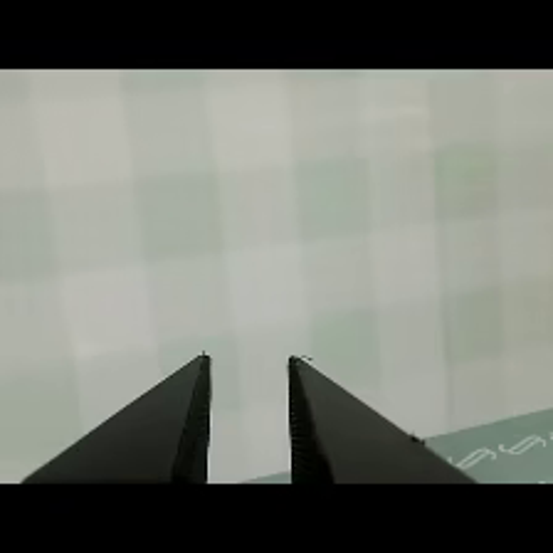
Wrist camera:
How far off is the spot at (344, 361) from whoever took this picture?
0.313 metres.
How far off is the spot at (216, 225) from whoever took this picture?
0.284 metres.
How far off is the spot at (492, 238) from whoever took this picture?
0.328 metres.
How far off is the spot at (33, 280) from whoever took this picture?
0.264 metres.
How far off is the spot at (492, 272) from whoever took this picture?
0.331 metres.
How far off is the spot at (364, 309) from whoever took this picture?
0.312 metres.
